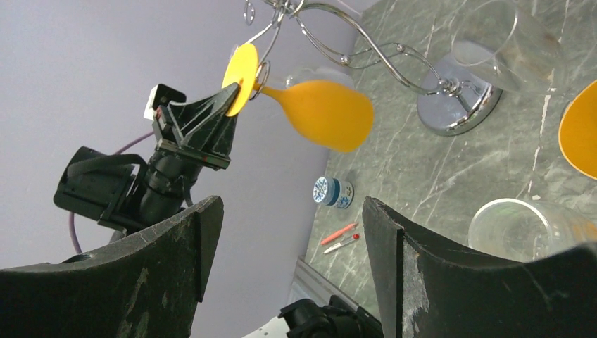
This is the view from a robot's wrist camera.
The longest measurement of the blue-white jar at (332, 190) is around 0.09 m.
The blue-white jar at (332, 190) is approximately 0.06 m in width.
